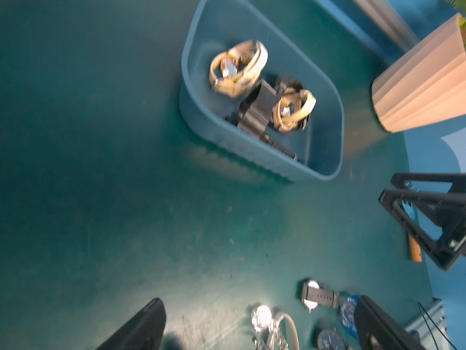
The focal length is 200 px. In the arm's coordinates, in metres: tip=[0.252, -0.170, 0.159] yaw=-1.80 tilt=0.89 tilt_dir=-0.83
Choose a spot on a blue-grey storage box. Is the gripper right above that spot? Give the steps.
Blue-grey storage box: at (227, 22)
Spot straight below the gripper: (183, 262)
Offset right in the picture ≈ 0.019 m
Offset up in the picture ≈ 0.275 m
Picture right, in the arm's axes = (cos(yaw), sin(yaw)) = (cos(-1.80), sin(-1.80)) = (-0.227, -0.974)
Picture up, in the arm's axes = (-sin(yaw), cos(yaw)) = (0.974, -0.227)
Move = offset right × picture right + offset up × picture up = 0.019 × (-0.227, -0.974) + 0.275 × (0.974, -0.227) = (0.264, -0.081) m
Goal = tip + move = (0.252, -0.170) + (0.264, -0.081) = (0.516, -0.251) m
Distance to move = √(0.264² + (-0.081)²) = 0.276 m
Lined up (within 0.02 m)? 0.276 ≥ 0.02, so no
